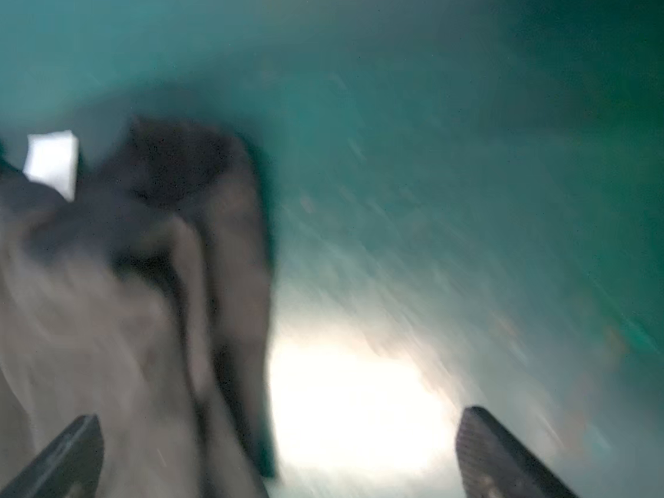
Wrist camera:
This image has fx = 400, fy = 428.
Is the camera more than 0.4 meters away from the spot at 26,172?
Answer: No.
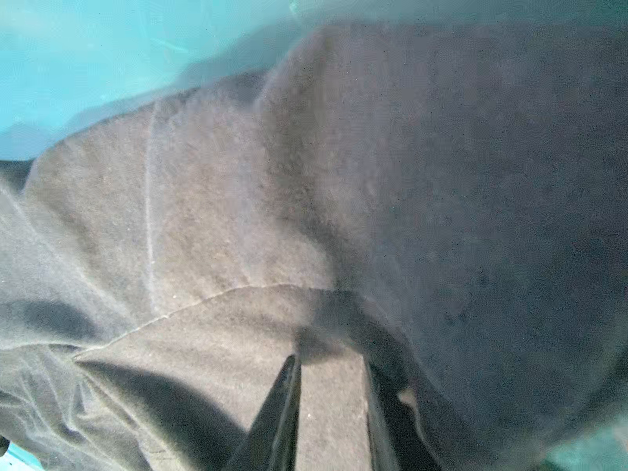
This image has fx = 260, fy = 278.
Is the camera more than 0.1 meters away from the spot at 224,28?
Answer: No.
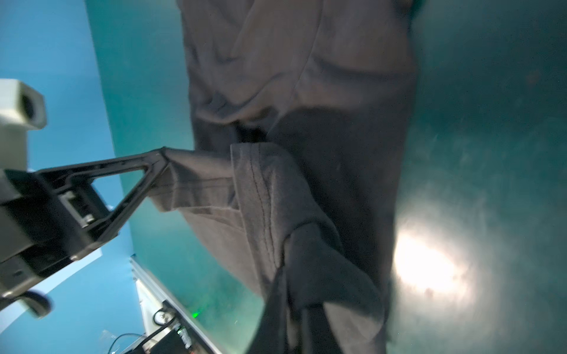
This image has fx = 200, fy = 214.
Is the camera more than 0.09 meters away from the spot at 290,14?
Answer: Yes.
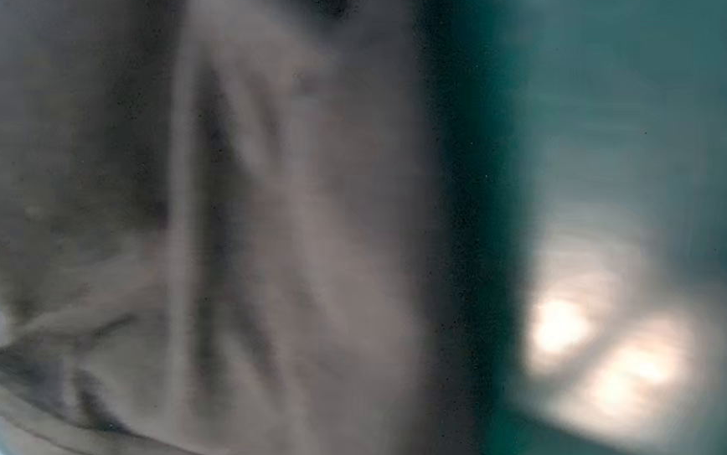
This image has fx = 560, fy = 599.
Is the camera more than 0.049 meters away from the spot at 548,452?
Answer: Yes.
